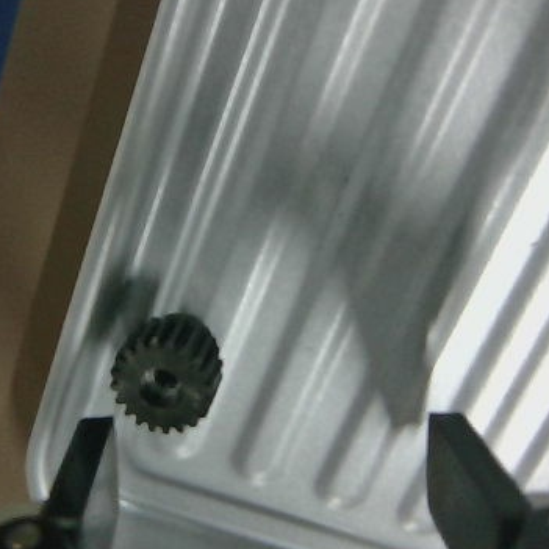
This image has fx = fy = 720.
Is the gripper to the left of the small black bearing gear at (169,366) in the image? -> Nope
